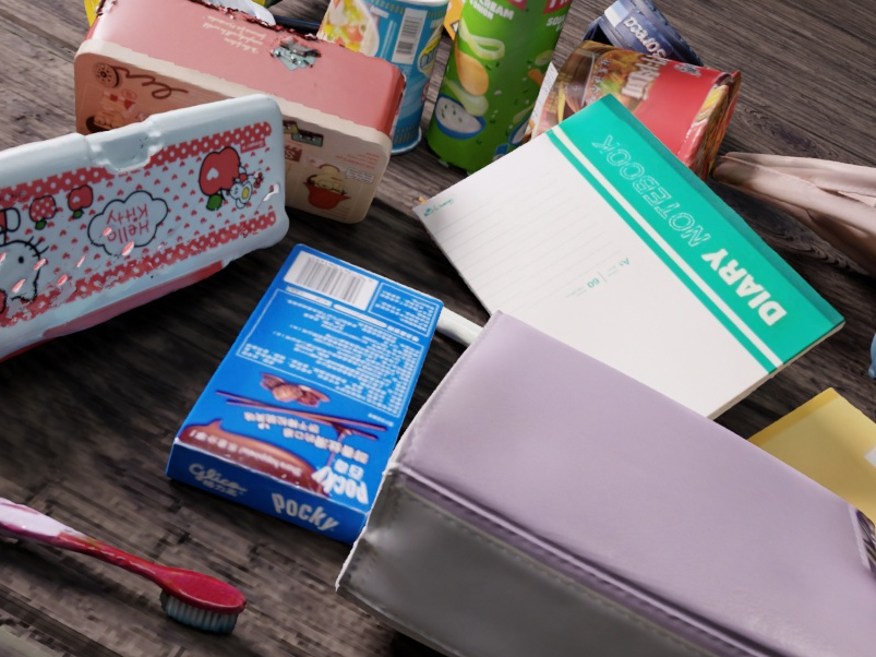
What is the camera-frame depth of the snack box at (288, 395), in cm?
46.9
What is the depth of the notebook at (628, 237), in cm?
56.6
